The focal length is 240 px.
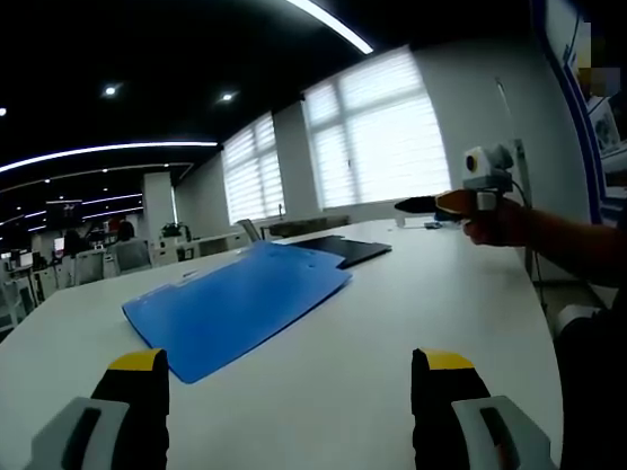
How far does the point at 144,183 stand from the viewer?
193.36 inches

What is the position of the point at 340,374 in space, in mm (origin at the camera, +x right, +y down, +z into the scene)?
(22, 107, 160)

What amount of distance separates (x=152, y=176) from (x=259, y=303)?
647.0 cm

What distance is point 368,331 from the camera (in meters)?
0.22

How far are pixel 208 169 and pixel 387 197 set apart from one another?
4.37 meters

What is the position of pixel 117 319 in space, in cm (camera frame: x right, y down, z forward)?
(-32.7, 14.3, 28.2)

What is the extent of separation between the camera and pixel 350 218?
2916 mm

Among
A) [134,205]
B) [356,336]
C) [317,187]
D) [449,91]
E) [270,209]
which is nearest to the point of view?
[356,336]

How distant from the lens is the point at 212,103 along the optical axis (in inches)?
123.16

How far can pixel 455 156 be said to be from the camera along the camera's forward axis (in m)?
1.94

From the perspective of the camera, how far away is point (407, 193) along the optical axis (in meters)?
2.38

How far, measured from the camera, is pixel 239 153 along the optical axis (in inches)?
169.32

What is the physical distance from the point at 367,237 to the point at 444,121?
6.027 ft

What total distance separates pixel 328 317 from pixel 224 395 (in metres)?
0.16

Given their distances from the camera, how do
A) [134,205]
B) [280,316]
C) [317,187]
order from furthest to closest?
[134,205]
[317,187]
[280,316]

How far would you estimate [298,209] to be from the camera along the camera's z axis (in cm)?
346.6

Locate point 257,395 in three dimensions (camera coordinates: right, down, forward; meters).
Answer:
(-0.038, 0.117, 0.142)

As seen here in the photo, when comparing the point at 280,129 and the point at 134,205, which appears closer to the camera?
the point at 280,129

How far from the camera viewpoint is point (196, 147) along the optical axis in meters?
4.64

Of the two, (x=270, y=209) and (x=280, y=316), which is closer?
(x=280, y=316)

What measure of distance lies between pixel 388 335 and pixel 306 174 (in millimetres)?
3185

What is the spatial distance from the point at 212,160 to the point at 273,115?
2269 mm

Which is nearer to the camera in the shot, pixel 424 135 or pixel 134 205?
pixel 424 135
